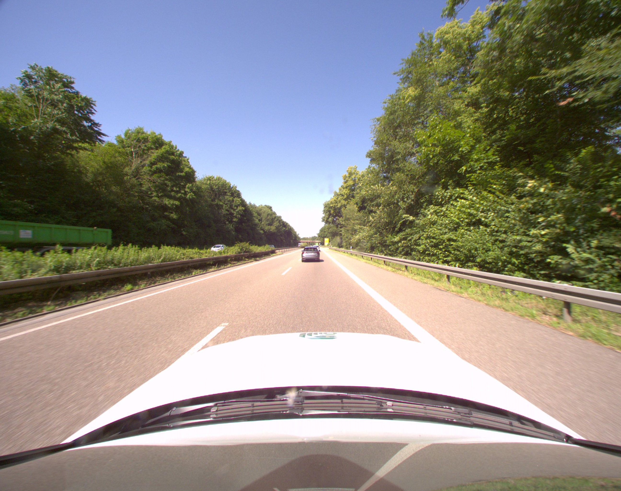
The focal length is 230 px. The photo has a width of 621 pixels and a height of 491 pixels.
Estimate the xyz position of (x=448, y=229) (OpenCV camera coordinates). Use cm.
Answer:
(640, -69, 1112)

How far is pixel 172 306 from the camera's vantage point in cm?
600

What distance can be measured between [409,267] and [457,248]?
11.3ft

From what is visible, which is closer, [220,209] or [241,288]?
[241,288]

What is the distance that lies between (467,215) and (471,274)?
137 inches

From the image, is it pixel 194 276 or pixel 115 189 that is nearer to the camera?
pixel 194 276

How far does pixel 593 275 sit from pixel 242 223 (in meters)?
71.5

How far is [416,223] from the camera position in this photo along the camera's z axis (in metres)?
16.3

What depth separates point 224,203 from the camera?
216ft

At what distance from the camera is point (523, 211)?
310 inches

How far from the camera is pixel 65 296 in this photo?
21.9ft

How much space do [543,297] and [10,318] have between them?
1180 centimetres

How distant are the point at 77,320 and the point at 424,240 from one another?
13489 millimetres

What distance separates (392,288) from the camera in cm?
791

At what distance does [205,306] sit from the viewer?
19.9 feet

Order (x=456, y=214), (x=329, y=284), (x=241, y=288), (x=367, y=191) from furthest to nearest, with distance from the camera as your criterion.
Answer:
(x=367, y=191), (x=456, y=214), (x=329, y=284), (x=241, y=288)

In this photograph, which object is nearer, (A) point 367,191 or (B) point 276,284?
(B) point 276,284

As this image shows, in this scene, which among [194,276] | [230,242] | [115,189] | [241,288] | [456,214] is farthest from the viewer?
[230,242]

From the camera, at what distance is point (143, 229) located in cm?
3251

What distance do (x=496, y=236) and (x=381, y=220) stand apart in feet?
37.4

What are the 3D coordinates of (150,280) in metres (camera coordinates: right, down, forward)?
(-6.98, 1.50, 9.83)

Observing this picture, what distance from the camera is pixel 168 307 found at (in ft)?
19.9

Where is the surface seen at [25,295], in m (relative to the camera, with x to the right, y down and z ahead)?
(-7.27, 1.28, 5.84)
